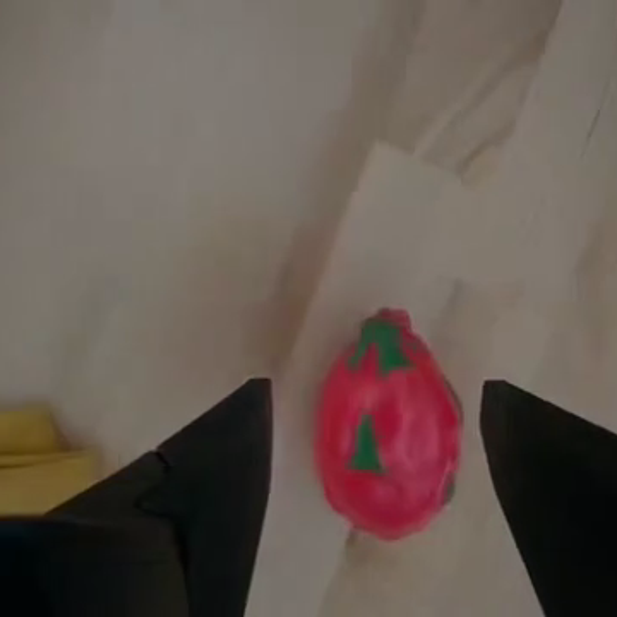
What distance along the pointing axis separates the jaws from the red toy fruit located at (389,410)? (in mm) Still 45 millimeters.
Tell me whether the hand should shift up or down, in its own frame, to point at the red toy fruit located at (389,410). Shift down.
